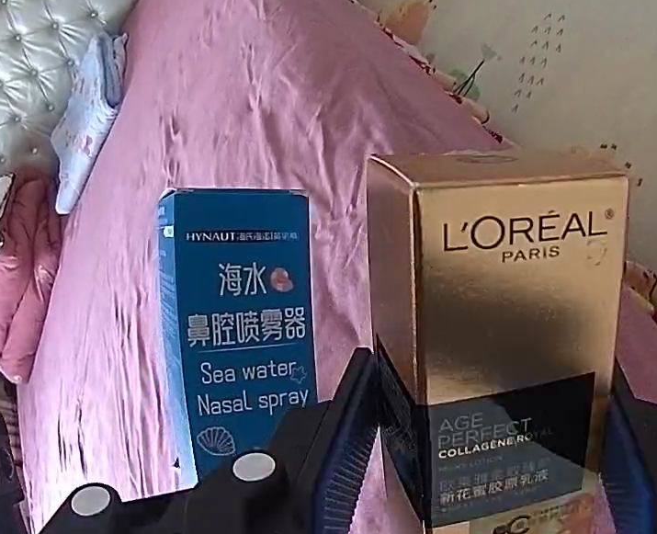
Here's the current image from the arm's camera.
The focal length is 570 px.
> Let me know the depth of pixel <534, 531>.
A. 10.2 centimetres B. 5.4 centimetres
A.
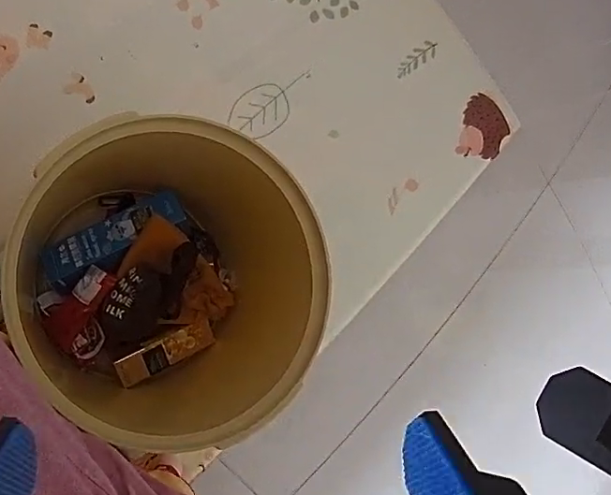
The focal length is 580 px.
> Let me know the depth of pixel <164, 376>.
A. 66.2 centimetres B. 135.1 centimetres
A.
